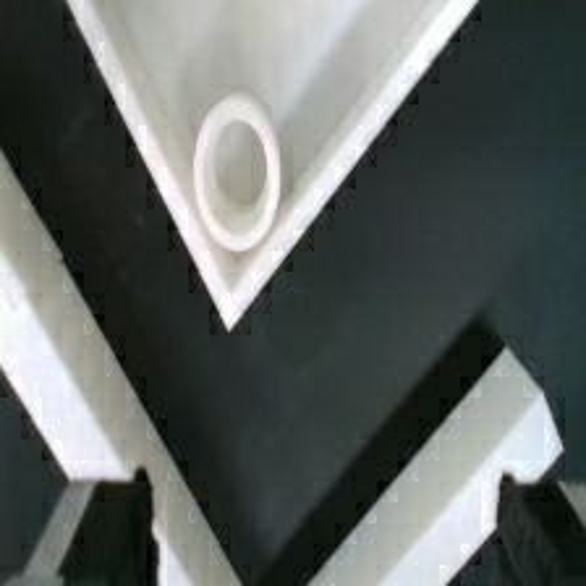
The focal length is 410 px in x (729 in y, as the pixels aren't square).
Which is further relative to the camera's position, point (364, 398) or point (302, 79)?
point (364, 398)

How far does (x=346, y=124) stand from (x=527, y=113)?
0.276 ft

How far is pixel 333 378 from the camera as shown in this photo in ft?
0.66

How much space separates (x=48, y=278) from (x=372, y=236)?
14.0 cm

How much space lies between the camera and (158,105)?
0.17 metres

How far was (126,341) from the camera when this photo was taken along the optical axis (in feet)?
0.64

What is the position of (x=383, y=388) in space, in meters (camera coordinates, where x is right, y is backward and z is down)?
(0.042, -0.204, 0.028)

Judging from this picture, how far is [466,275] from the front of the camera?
196mm

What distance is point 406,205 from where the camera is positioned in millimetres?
189

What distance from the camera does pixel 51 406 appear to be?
6.59 inches

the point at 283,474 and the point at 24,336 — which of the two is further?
the point at 283,474

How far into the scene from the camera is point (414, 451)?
210mm

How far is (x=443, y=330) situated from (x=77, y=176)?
0.564 ft

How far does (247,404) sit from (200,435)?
0.98 inches

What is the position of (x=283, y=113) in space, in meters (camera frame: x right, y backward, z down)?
(-0.006, -0.179, -0.043)

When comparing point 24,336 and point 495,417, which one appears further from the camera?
point 495,417

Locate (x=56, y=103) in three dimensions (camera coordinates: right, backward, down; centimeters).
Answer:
(-10.1, -17.4, -4.4)

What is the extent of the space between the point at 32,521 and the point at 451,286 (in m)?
0.22

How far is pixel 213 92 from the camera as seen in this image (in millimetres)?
176

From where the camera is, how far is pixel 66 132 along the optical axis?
176mm
